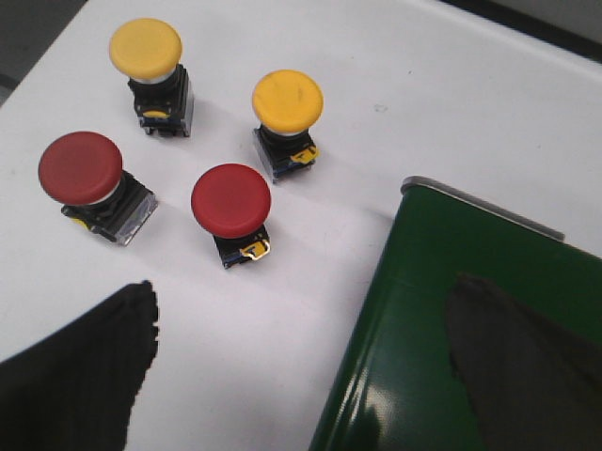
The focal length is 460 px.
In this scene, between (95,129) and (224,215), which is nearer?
(224,215)

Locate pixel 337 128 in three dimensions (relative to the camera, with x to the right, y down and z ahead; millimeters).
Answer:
(25, -54, 325)

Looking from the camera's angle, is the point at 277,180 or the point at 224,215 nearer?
the point at 224,215

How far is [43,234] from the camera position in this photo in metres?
0.283

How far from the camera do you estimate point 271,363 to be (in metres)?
0.267

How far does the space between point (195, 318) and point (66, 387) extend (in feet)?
0.674

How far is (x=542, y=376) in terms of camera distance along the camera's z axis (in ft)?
0.250

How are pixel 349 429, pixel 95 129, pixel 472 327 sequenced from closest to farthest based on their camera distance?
pixel 472 327
pixel 349 429
pixel 95 129

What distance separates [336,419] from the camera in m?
0.198

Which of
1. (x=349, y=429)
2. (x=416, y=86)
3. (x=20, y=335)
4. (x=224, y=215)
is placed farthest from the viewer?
(x=416, y=86)

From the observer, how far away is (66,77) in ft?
1.060

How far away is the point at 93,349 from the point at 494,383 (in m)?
0.075

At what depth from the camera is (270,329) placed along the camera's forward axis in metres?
0.273

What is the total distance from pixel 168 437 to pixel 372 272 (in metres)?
0.148

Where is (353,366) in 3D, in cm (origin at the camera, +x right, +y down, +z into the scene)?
(2.3, 7.3, 20.7)

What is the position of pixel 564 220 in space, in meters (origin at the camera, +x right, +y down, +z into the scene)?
(0.177, 0.011, 0.313)

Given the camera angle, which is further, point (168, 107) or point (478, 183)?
point (478, 183)

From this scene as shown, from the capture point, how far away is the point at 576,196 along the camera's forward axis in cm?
32.0

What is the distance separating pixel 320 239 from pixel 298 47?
0.494 feet

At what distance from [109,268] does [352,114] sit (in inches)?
7.51

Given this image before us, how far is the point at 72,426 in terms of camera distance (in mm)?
75

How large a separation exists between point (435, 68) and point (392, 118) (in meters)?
0.058

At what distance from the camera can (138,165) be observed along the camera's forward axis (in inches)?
11.96
